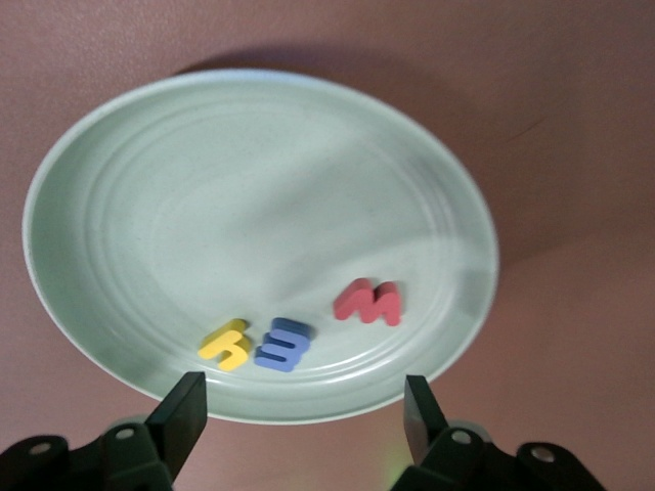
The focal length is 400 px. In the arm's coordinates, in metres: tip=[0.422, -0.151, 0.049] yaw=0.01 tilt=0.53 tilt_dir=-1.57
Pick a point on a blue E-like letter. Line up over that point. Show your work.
Blue E-like letter: at (284, 345)
Spot straight below the gripper: (310, 307)
Offset right in the picture ≈ -0.015 m
Offset up in the picture ≈ -0.023 m
Picture right, in the arm's axes = (cos(yaw), sin(yaw)) = (cos(0.01), sin(0.01)) = (1.000, 0.010)
Picture up, in the arm's axes = (-sin(yaw), cos(yaw)) = (-0.010, 1.000)
Move = offset right * picture right + offset up * picture up = -0.015 * (1.000, 0.010) + (-0.023) * (-0.010, 1.000) = (-0.015, -0.023) m
Goal = tip + move = (0.422, -0.151) + (-0.015, -0.023) = (0.407, -0.174) m
Length of the move = sqrt((-0.015)^2 + (-0.023)^2) = 0.027 m
Already lined up (within 0.02 m)? 0.027 >= 0.02, so no
